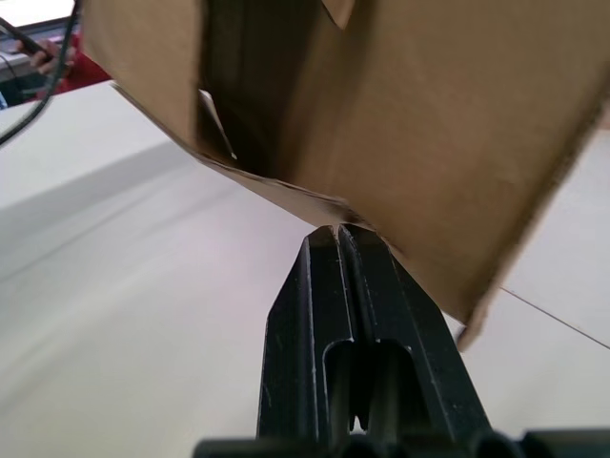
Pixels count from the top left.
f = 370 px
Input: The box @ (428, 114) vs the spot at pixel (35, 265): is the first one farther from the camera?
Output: No
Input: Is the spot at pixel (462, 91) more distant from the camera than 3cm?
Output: Yes
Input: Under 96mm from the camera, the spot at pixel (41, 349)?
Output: No
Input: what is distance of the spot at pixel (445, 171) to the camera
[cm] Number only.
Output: 9
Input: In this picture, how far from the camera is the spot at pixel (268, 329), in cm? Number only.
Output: 6
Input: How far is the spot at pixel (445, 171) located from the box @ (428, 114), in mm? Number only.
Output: 14
